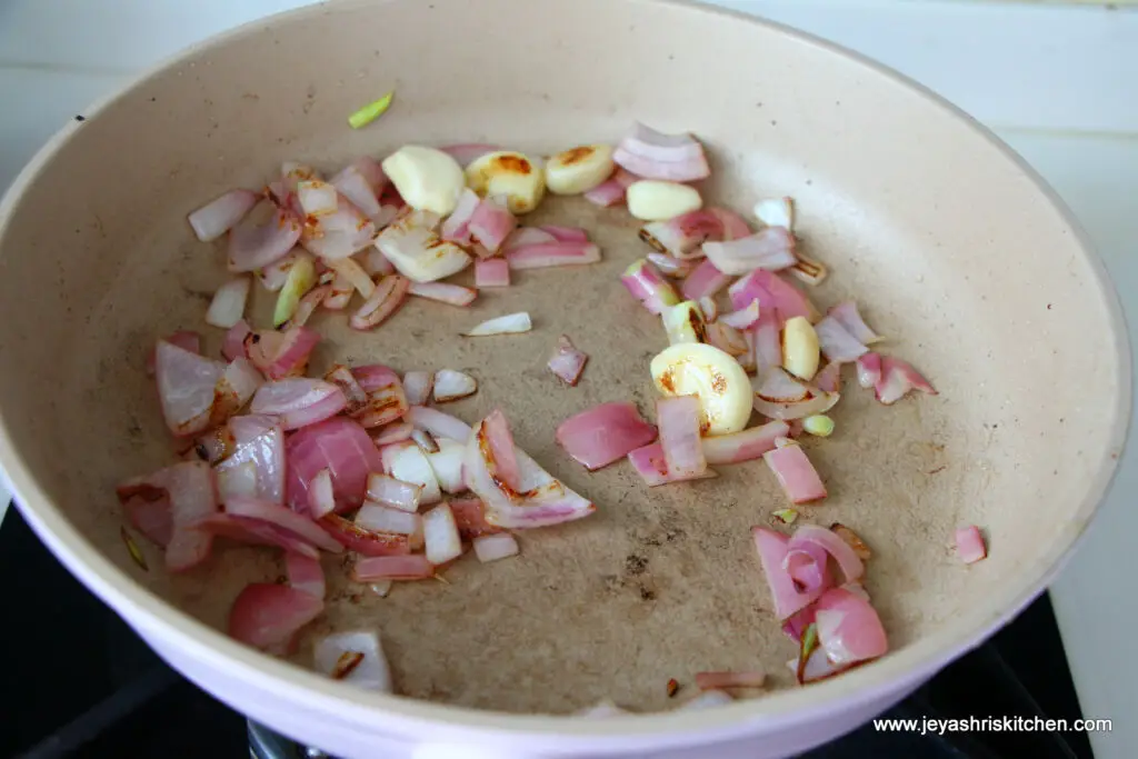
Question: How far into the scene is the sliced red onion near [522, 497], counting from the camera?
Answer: ~12.6 inches

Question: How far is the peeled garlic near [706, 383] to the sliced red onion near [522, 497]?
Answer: ~1.9 inches

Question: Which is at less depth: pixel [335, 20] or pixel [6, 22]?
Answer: pixel [335, 20]

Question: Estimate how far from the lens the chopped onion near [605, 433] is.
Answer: ~13.2 inches

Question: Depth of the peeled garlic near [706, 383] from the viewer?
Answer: ~13.3 inches

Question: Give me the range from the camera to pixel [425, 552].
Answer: ~12.4 inches

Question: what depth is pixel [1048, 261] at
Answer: ~13.2 inches

